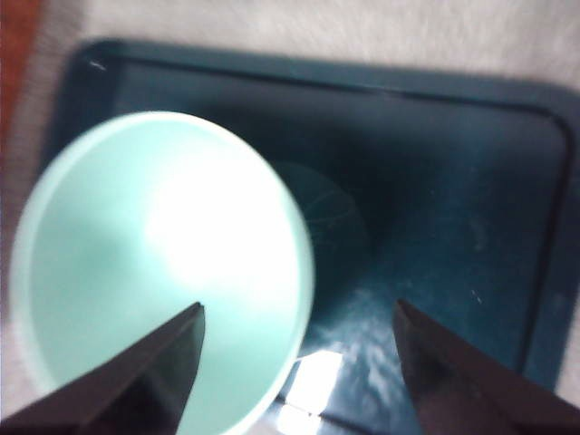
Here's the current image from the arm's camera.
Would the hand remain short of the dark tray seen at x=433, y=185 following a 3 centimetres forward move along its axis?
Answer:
Yes.
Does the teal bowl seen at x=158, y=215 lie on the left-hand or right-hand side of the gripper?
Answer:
left
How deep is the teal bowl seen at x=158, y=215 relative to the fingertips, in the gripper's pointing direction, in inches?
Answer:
2.9
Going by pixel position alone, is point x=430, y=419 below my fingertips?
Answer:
Yes.
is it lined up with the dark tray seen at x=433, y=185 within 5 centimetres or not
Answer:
No.
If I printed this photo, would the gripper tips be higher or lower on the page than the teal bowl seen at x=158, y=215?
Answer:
Lower.
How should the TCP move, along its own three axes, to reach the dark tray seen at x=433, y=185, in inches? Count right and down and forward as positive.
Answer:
(2.2, -0.9, 2.3)
